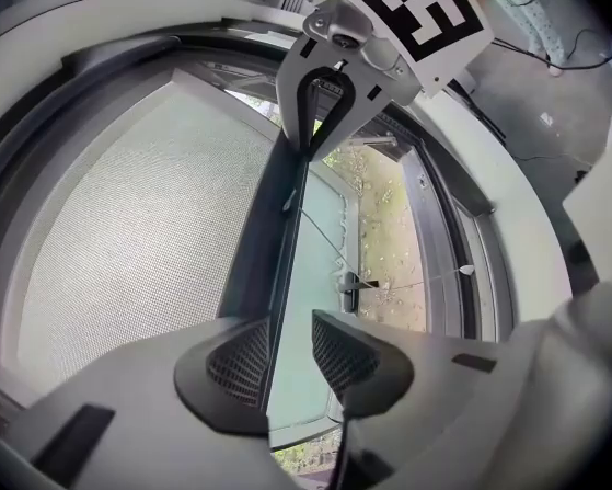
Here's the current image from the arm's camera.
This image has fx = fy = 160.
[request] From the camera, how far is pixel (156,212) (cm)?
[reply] 22.4 cm
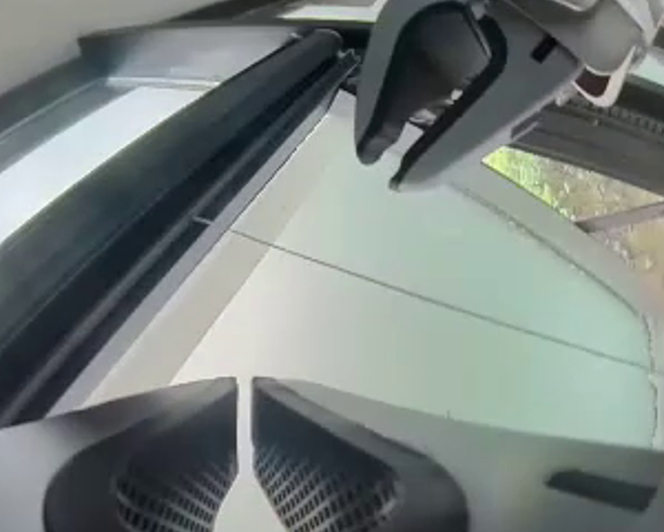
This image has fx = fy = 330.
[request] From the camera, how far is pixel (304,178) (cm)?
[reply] 42.4 cm
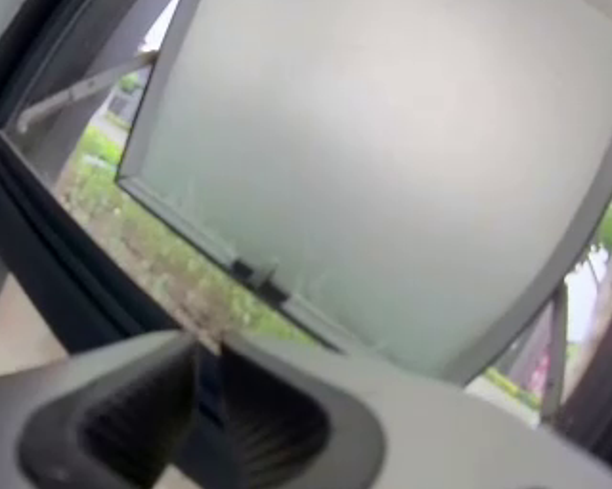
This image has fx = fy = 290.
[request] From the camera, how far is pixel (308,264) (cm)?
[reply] 53.2 cm
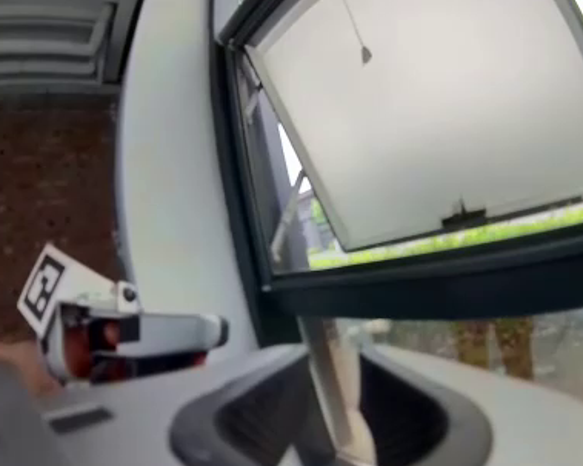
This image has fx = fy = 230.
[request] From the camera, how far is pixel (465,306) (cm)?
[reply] 24.3 cm
